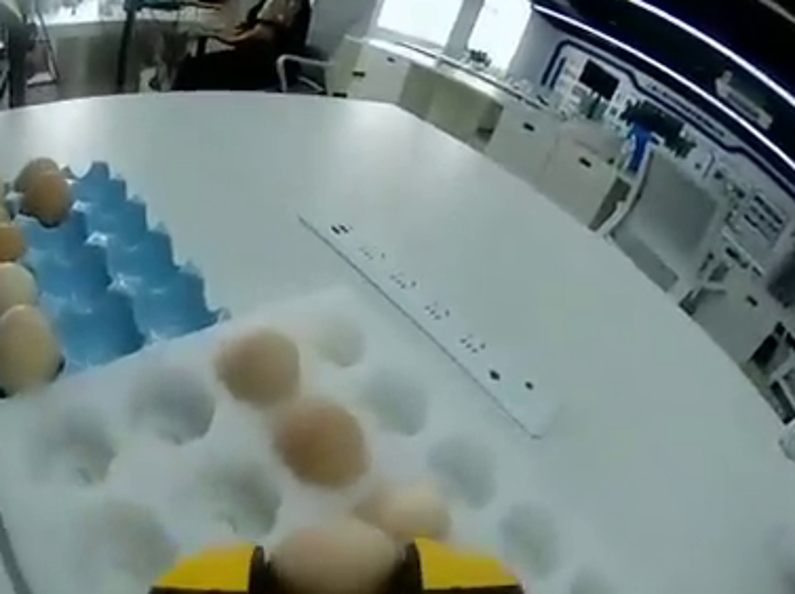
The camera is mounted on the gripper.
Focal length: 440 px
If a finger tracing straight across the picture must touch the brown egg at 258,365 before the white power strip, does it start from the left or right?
Left.
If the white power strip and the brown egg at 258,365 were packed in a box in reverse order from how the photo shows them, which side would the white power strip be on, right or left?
Left.
